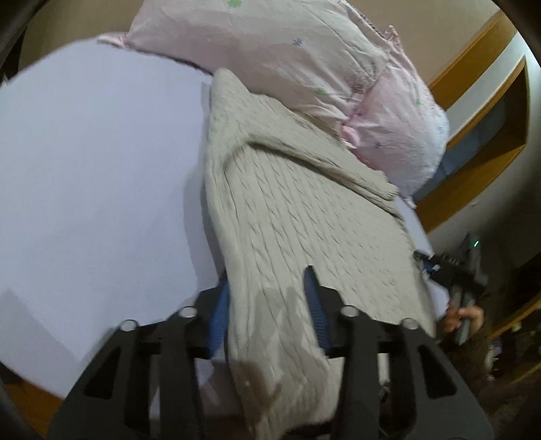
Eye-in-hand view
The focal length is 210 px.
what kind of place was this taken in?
it looks like a bedroom, with the camera looking over a bed.

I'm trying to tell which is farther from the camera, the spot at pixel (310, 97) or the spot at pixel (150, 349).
spot at pixel (310, 97)

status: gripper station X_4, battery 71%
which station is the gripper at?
the gripper is at station X_4.

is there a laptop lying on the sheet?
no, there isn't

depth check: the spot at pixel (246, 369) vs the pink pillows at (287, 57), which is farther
pink pillows at (287, 57)

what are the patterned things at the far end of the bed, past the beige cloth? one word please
pillows

